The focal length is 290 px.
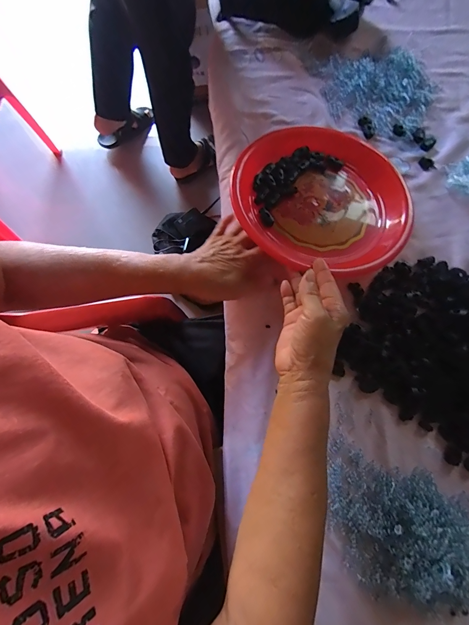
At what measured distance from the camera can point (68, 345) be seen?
273 mm

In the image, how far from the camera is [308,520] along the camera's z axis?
0.806 feet

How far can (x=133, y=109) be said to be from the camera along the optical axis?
41.19 inches

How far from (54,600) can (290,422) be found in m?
0.202

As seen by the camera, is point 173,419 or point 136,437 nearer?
point 136,437

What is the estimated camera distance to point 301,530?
241mm

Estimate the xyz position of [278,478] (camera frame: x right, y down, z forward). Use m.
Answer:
(0.040, 0.152, 0.268)

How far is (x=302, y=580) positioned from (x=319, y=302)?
9.18 inches

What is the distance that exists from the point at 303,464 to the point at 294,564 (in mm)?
72

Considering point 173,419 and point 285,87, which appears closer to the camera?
point 173,419

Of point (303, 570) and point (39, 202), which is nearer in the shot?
point (303, 570)

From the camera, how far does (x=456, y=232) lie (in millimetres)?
440

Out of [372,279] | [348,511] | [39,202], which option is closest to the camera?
[348,511]

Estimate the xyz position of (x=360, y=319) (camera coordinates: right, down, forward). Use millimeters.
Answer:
(177, 9, 410)

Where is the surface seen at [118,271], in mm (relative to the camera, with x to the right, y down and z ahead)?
(-138, -48, 347)

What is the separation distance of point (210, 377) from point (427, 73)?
0.636 metres

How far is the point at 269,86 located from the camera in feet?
1.660

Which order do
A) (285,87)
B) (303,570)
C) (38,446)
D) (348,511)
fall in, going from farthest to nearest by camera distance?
(285,87), (348,511), (303,570), (38,446)

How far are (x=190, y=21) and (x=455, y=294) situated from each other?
76.7cm

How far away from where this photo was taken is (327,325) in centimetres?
28.7

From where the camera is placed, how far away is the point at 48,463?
190 millimetres

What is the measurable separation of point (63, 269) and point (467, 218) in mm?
566

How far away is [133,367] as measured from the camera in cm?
31.5
